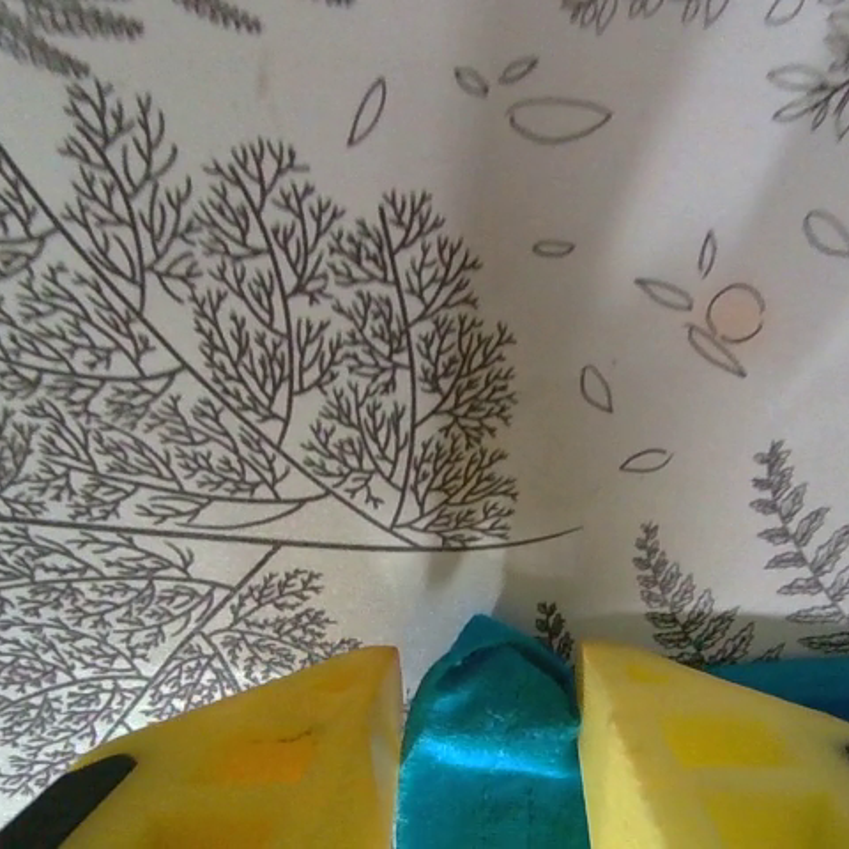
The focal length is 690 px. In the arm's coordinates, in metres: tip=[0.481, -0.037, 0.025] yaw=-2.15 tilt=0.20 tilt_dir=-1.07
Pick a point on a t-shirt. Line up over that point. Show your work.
T-shirt: pixel (489, 745)
Where the gripper would land: (489, 677)
Gap right in the image ~ 0.000 m
Gap up in the image ~ -0.011 m
Image right, in the arm's axes = (cos(yaw), sin(yaw)) = (cos(-2.15), sin(-2.15)) = (-0.547, -0.837)
Image up, in the arm's axes = (-sin(yaw), cos(yaw)) = (0.837, -0.547)
Move = gap right * image right + gap up * image up = 0.000 * (-0.547, -0.837) + (-0.011) * (0.837, -0.547) = (-0.009, 0.006) m
Goal = tip + move = (0.481, -0.037) + (-0.009, 0.006) = (0.472, -0.031) m
Distance to move = sqrt((-0.009)**2 + 0.006**2) = 0.011 m
Already lined up (within 0.02 m)? 0.011 < 0.02, so yes
